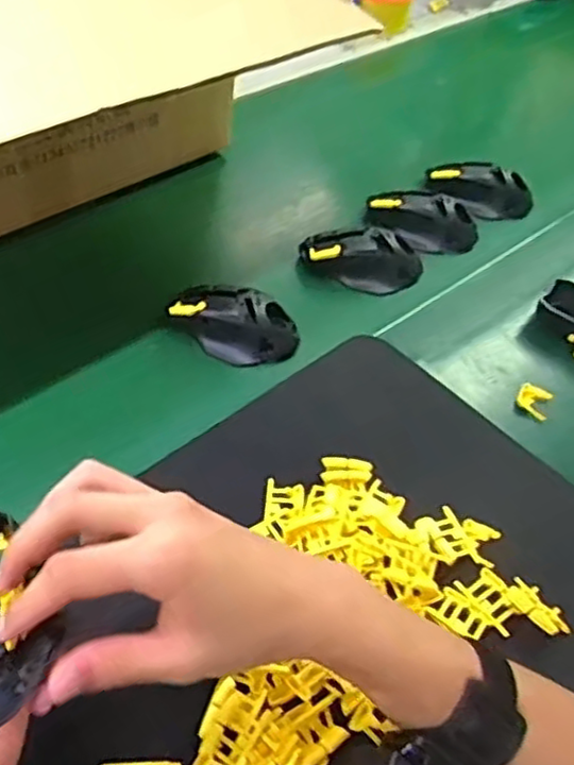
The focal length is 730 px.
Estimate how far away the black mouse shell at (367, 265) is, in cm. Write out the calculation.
Opposite edges: (298, 261), (421, 261)
Real size ~ 11.7 cm
Apparent size = 421 - 298 = 123 px
Distance = focal length * real size / apparent size = 730 * 11.7 / 123 = 69.4 cm
